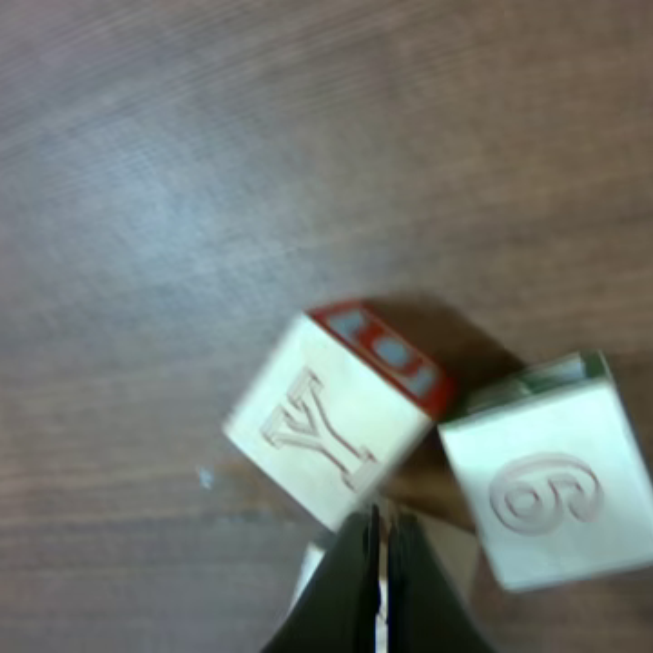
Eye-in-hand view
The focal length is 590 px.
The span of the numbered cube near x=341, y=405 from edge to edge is 3 centimeters.
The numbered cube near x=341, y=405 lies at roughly 11 centimeters from the camera.
